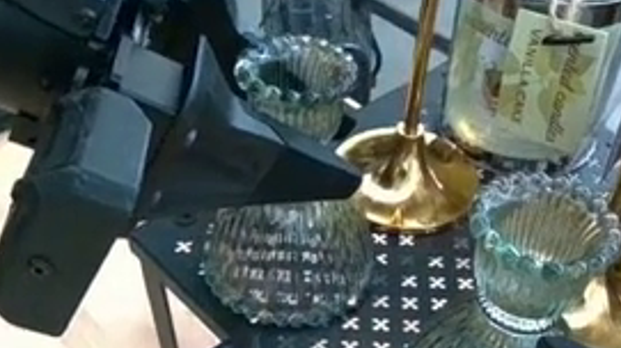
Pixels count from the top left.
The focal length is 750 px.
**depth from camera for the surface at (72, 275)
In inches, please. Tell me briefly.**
The surface at (72, 275) has a depth from the camera of 6.5 inches.

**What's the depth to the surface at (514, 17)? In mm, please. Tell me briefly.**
Seen from the camera, the surface at (514, 17) lies at a depth of 285 millimeters.

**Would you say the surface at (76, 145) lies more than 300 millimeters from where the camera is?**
no

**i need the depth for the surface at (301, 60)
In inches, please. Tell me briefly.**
The camera sees the surface at (301, 60) at a depth of 9.8 inches.

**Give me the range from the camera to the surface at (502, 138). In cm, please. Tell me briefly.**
The surface at (502, 138) sits 31.1 centimeters from the camera.

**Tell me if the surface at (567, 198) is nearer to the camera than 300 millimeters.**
yes

